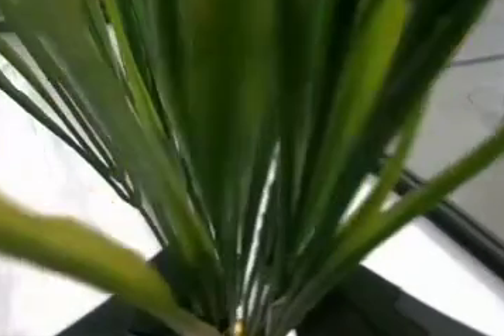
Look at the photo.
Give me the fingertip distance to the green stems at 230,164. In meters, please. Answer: 0.041 meters.
